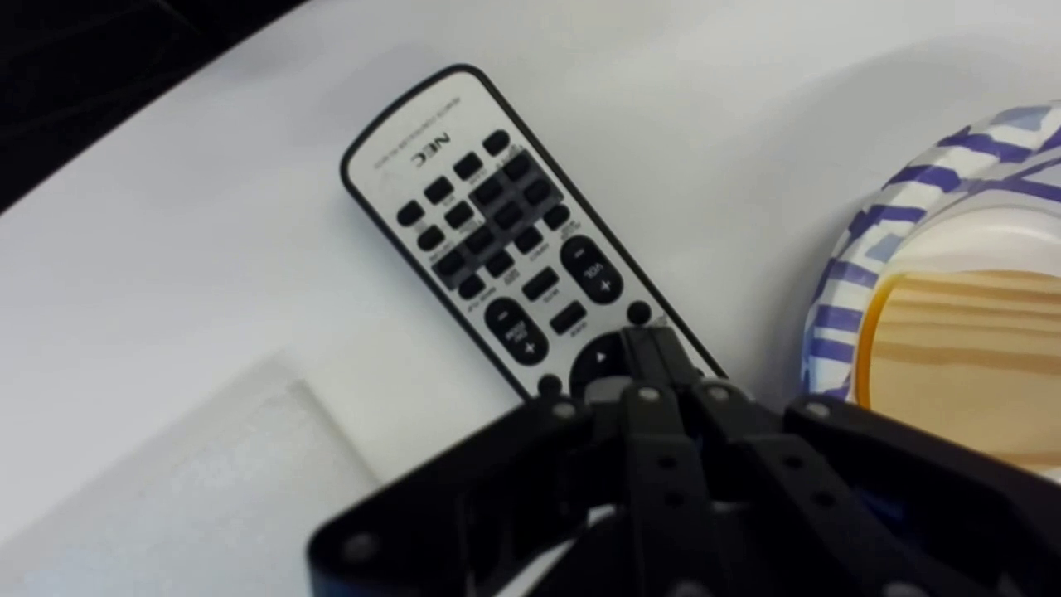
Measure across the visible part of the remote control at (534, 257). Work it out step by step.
True size: about 4.9 cm
Edges: (458, 319), (593, 210)
Size in pixels = sqrt((593 - 458)^2 + (319 - 210)^2) = 174 px
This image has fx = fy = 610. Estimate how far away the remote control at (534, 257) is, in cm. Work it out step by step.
Depth = focal length * true size / size in pixels = 610 * 4.9 / 174 = 17.2 cm
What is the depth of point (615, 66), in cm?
19.0
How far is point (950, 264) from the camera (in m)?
0.190
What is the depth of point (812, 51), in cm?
19.1
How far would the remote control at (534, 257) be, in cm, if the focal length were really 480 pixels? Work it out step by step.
Depth = focal length * true size / size in pixels = 480 * 4.9 / 174 = 13.5 cm
